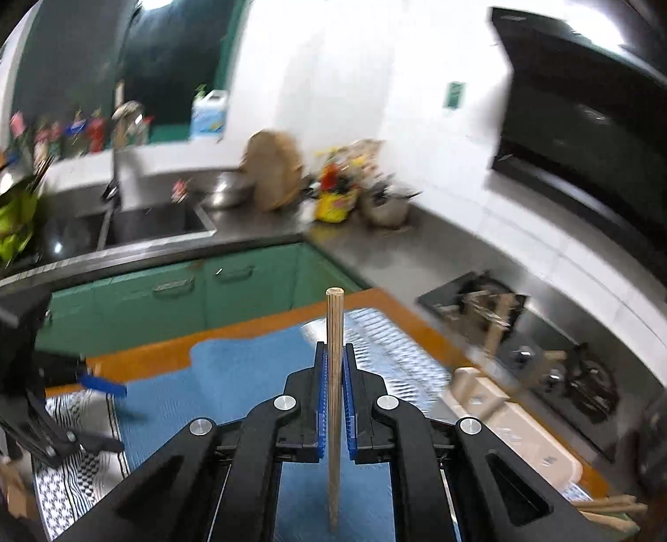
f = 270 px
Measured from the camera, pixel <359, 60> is 924 millimetres away.
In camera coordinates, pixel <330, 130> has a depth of 1055 millimetres.
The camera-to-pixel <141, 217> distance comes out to 845 millimetres.
